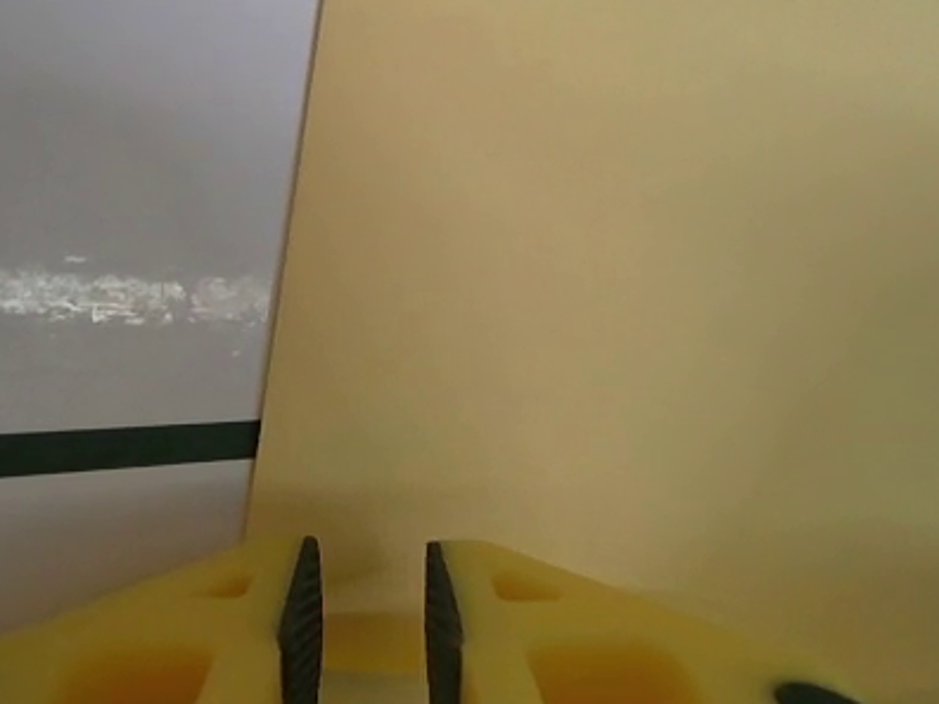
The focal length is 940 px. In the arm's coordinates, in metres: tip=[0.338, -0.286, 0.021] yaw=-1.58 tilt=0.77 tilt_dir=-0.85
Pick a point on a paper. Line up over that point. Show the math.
Paper: pixel (674, 259)
Where the gripper would land: (323, 557)
Offset right in the picture ≈ 0.058 m
Offset up in the picture ≈ 0.033 m
Picture right, in the arm's axes = (cos(yaw), sin(yaw)) = (cos(-1.58), sin(-1.58)) = (-0.009, -1.000)
Picture up, in the arm's axes = (-sin(yaw), cos(yaw)) = (1.000, -0.009)
Move = offset right * picture right + offset up * picture up = 0.058 * (-0.009, -1.000) + 0.033 * (1.000, -0.009) = (0.032, -0.058) m
Goal = tip + move = (0.338, -0.286) + (0.032, -0.058) = (0.370, -0.344) m
Distance to move = sqrt(0.032^2 + (-0.058)^2) = 0.066 m
Lined up to begin with (within 0.02 m)? 0.066 >= 0.02, so no
